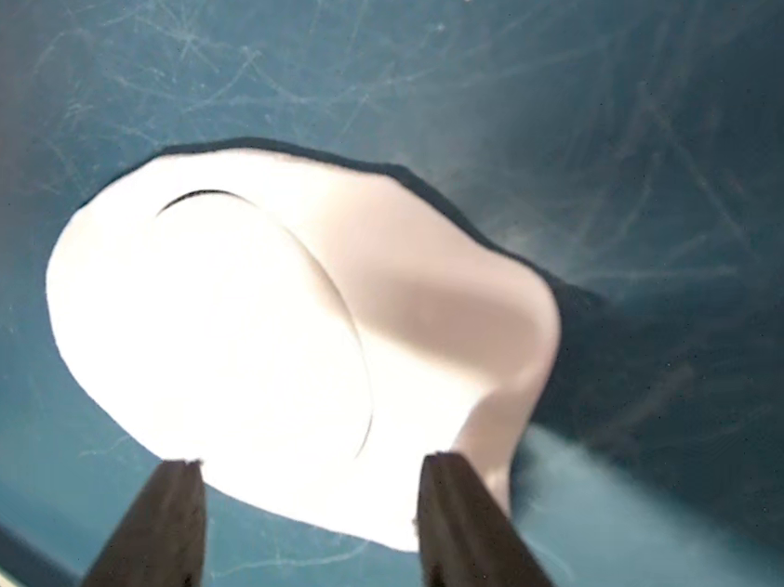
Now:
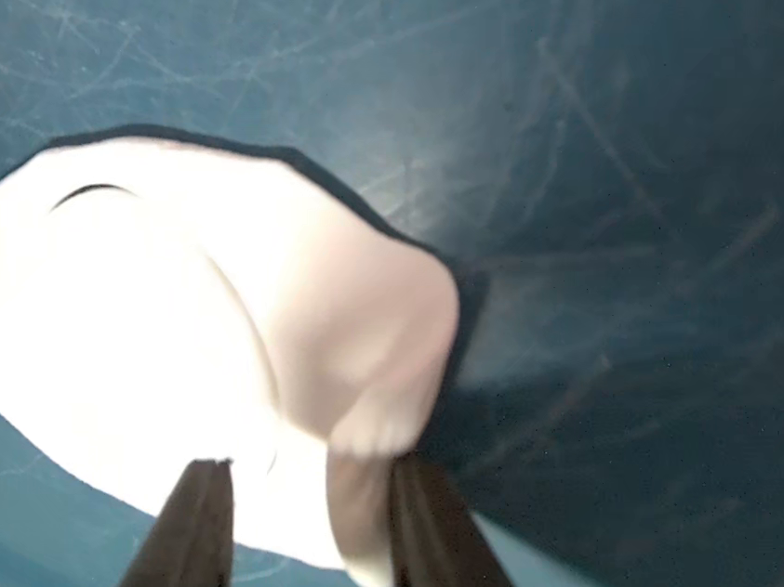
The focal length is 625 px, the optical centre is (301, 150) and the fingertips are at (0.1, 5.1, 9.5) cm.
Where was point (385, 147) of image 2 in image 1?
[488, 168]
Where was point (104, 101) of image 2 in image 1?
[220, 116]
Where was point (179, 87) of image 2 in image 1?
[293, 107]
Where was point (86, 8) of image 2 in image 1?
[209, 33]
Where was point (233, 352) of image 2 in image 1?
[332, 347]
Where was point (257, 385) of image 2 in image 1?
[353, 381]
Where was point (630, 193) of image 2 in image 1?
[717, 219]
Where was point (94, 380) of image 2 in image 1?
[189, 368]
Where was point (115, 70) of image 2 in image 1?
[233, 88]
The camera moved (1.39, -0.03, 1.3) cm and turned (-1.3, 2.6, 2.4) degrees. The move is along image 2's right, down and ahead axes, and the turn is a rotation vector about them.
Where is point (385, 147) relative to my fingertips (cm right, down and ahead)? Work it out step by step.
In image 1: (488, 168)
Lens distortion: small
Corrected for the turn = (488, 168) rotated by (1.3, -2.6, -2.4) degrees = (458, 147)
Parallax in x = 458 - 385 = 73 px
Pixels from centre = 458 - 301 = 157 px
Depth = (focal length * move right - pixels from centre * move ahead) / parallax = (625 * 1.39 - 157 * 1.3) / 73 = (868.75 - 204.1) / 73 = 664.65 / 73 = 9.1 cm
Right of the camera = (x - centre x) * depth / focal length = (385 - 301) * 9.1 / 625 = 1.2 cm
Down from the camera = (y - centre y) * depth / focal length = (147 - 150) * 9.1 / 625 = 0.0 cm
From the fingertips = (right, down, depth) - fingertips = (1.2, 0.0, 9.1) - (0.1, 5.1, 9.5) = (1.1, -5.1, -0.4) cm
Would the fingertips close on that exact spot? no
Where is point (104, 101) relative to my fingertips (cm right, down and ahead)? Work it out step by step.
In image 1: (220, 116)
Lens distortion: small
Corrected for the turn = (220, 116) rotated by (1.3, -2.6, -2.4) degrees = (189, 106)
Parallax in x = 189 - 104 = 85 px
Pixels from centre = 189 - 301 = -112 px
Depth = (focal length * move right - pixels from centre * move ahead) / parallax = (625 * 1.39 - (-112) * 1.3) / 85 = (868.75 - (-145.6)) / 85 = 1014.35 / 85 = 11.9 cm
Right of the camera = (x - centre x) * depth / focal length = (104 - 301) * 11.9 / 625 = -3.8 cm
Down from the camera = (y - centre y) * depth / focal length = (101 - 150) * 11.9 / 625 = -0.9 cm
From the fingertips = (right, down, depth) - fingertips = (-3.8, -0.9, 11.9) - (0.1, 5.1, 9.5) = (-3.9, -6.0, 2.4) cm
Would the fingertips close on that exact spot? no
